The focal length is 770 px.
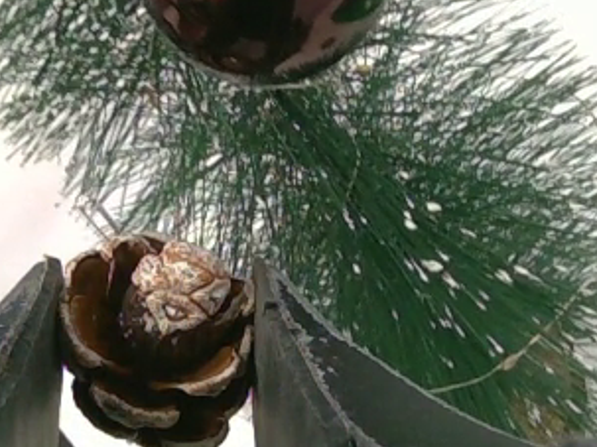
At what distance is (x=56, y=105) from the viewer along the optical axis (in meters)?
0.17

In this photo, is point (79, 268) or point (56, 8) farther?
point (56, 8)

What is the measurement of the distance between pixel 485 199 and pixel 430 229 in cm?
1.5

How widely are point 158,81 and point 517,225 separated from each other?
3.77 inches

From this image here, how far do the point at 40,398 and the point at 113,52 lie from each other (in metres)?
0.09

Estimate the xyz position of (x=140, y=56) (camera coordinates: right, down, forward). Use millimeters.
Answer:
(-35, -37, 167)

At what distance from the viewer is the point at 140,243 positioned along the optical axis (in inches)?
5.20

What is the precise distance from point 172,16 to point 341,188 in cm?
8.7

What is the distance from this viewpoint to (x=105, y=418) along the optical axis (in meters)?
0.13

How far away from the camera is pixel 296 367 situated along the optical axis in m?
0.10

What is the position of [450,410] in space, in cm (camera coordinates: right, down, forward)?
(1.6, 2.0, 8.8)

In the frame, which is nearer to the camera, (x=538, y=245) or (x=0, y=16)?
(x=0, y=16)

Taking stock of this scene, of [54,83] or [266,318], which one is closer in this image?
[266,318]

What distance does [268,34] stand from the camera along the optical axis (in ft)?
0.35

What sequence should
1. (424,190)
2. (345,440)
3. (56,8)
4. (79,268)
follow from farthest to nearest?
(424,190) > (56,8) > (79,268) > (345,440)

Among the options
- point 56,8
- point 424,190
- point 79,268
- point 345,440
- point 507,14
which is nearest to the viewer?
point 345,440

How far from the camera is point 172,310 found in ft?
0.41

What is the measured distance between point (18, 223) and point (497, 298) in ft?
1.07

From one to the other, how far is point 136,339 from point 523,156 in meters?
0.11

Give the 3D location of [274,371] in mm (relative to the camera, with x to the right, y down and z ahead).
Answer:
(-4, 20, 109)

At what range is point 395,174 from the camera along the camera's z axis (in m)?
0.19

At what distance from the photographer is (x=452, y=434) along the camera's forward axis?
0.08m

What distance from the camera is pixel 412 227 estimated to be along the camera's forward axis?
0.638 feet
